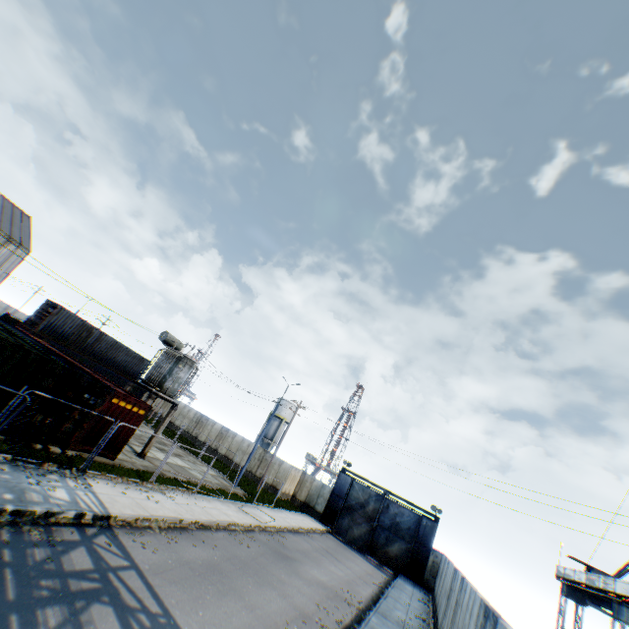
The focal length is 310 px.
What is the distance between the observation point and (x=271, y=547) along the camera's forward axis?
16.9m

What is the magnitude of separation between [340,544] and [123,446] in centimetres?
2269

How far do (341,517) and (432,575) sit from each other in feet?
31.9

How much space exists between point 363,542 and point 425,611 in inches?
501

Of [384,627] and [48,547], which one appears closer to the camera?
[48,547]

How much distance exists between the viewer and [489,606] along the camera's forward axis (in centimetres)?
704

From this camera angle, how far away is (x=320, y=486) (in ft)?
120

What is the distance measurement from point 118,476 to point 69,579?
7298 mm

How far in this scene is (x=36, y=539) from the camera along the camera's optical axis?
7617 millimetres

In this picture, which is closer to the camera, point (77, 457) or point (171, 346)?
point (77, 457)

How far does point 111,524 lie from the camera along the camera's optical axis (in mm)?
10203

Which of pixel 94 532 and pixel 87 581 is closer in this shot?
pixel 87 581

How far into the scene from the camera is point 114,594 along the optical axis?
23.7 ft

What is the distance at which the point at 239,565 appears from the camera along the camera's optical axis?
12469 mm

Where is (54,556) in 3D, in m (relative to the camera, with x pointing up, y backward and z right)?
(-5.67, -7.36, -6.08)

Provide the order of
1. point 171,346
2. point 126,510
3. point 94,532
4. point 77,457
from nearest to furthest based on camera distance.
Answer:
point 94,532, point 126,510, point 77,457, point 171,346

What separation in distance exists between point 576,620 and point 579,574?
5189 mm

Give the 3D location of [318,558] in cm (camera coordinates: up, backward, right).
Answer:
(-1556, -2003, 28)

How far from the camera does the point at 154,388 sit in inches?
795

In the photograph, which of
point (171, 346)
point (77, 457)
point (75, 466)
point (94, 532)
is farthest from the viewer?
point (171, 346)

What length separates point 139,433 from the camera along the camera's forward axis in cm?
2686

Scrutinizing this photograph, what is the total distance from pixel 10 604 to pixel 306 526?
2581 cm

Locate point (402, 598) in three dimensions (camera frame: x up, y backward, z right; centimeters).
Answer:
(-1886, -2092, 585)
